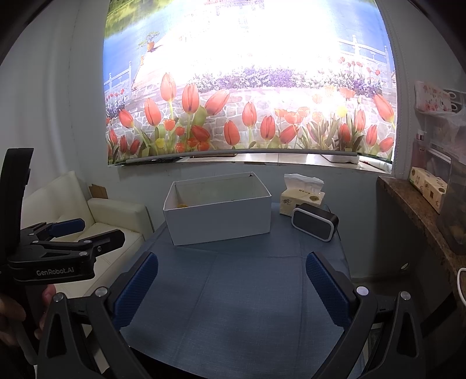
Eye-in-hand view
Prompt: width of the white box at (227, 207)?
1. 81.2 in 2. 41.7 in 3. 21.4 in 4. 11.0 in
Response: 4. 11.0 in

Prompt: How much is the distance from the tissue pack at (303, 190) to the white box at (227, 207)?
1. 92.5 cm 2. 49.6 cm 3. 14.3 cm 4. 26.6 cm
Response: 4. 26.6 cm

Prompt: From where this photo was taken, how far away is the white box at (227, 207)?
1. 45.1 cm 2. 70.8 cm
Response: 1. 45.1 cm

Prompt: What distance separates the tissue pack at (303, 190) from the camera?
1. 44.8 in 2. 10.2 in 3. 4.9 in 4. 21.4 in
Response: 4. 21.4 in

